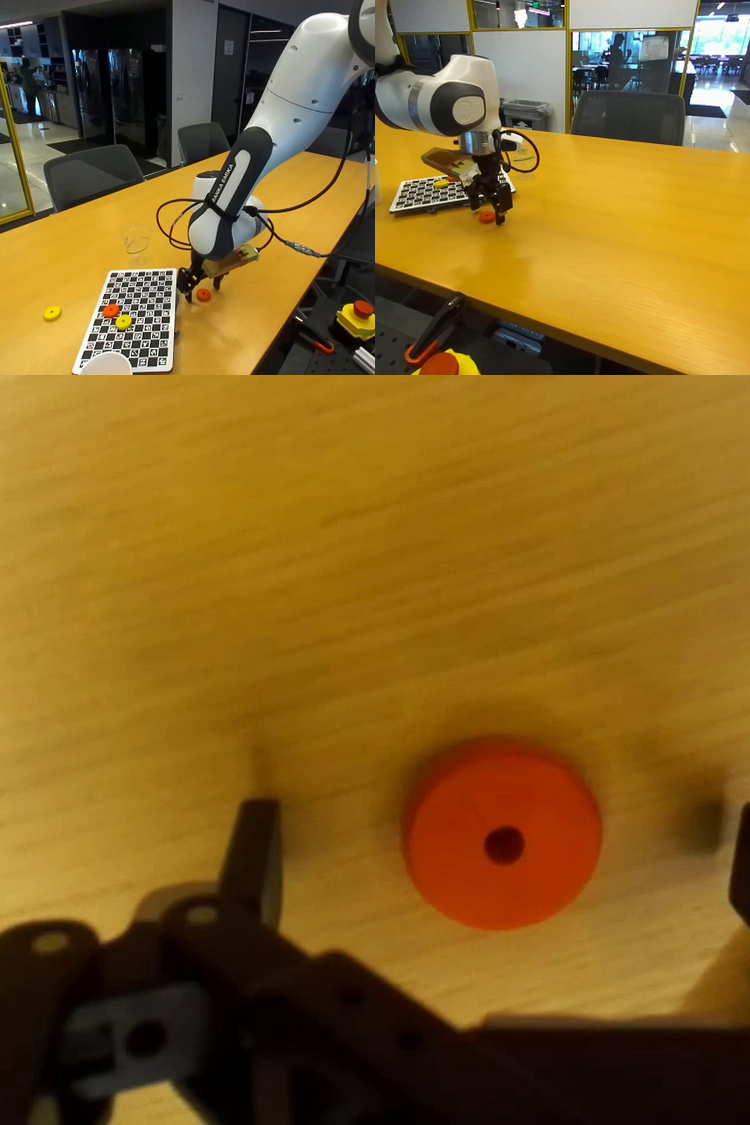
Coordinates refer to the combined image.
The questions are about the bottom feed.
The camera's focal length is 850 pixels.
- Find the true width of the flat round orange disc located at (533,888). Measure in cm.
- 3.6 cm
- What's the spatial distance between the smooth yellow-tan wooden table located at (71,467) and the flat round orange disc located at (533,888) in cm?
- 11.0 cm
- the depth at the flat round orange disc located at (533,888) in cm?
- 15.7 cm
